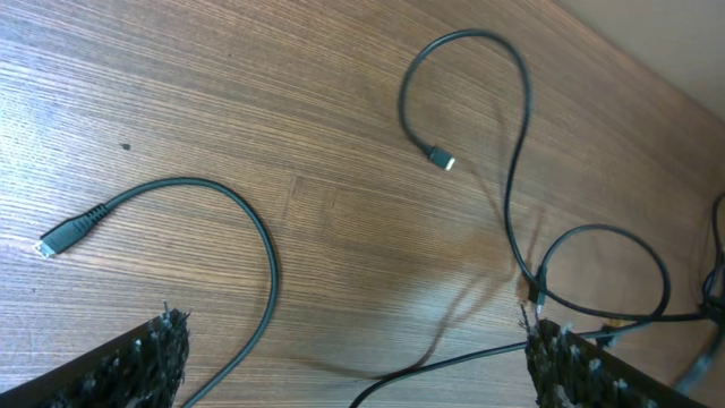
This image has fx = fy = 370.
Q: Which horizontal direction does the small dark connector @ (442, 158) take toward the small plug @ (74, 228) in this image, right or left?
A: Left.
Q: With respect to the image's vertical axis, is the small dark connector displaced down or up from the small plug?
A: Up.
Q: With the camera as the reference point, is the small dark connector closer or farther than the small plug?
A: Farther.
